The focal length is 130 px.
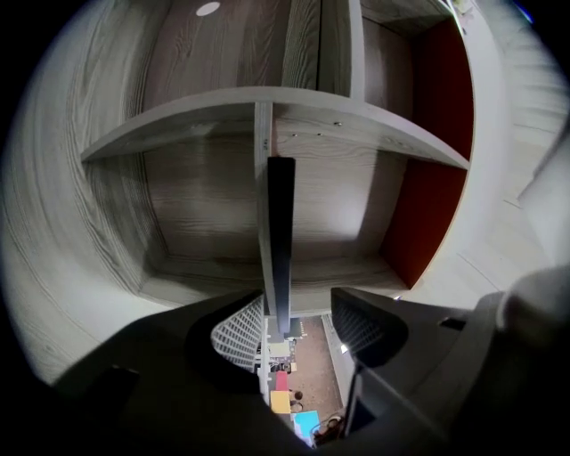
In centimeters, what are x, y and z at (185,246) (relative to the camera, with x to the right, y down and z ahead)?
(-23.3, 4.4, 26.1)

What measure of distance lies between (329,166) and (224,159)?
171 millimetres

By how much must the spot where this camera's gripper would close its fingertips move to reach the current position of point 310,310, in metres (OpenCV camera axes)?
(0.029, 0.085, 0.090)

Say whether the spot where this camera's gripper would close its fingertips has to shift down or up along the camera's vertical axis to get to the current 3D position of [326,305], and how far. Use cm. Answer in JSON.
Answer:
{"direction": "down", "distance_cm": 8.1}

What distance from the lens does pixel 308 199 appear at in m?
0.229

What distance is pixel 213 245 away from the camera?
263mm

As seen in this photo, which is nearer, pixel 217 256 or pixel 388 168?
pixel 388 168

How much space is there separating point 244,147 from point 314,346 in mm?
4793

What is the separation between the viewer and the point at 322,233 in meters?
0.264

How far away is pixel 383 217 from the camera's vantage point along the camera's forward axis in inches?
10.36

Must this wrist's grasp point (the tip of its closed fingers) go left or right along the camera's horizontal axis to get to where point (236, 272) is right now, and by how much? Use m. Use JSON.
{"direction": "left", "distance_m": 0.111}

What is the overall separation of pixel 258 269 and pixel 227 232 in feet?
0.314

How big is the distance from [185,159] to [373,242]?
42.9cm

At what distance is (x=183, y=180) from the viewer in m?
0.200

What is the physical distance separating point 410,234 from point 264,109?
0.318 m

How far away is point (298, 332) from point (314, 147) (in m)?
2.311

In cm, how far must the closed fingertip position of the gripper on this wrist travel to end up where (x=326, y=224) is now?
17.0

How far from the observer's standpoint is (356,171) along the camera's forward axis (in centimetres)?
20.8

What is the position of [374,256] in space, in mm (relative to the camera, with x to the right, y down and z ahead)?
(219, 76, 301)

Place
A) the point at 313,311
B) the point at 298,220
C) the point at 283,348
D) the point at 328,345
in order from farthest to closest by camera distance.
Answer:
1. the point at 328,345
2. the point at 283,348
3. the point at 298,220
4. the point at 313,311

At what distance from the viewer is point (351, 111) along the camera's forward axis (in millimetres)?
74

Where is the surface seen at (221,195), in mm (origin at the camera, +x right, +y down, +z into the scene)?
(-116, -55, 216)

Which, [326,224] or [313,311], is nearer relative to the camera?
[313,311]

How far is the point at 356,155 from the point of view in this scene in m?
0.196

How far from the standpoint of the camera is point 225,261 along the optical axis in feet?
0.891

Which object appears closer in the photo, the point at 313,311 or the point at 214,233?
the point at 313,311

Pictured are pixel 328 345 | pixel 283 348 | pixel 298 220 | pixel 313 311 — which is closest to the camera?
pixel 313 311
